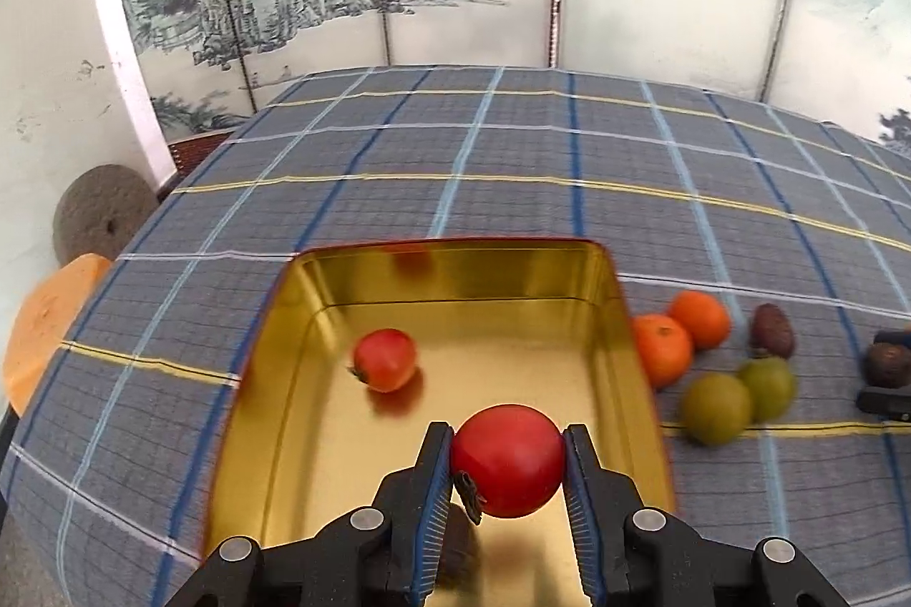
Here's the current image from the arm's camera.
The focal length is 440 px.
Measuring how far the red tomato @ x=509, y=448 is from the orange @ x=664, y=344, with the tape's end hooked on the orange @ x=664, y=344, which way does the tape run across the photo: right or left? left
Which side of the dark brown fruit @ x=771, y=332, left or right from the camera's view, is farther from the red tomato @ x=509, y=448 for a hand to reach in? right
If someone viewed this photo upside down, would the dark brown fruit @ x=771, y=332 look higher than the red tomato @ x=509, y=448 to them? no
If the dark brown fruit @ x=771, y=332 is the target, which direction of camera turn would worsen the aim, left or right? left
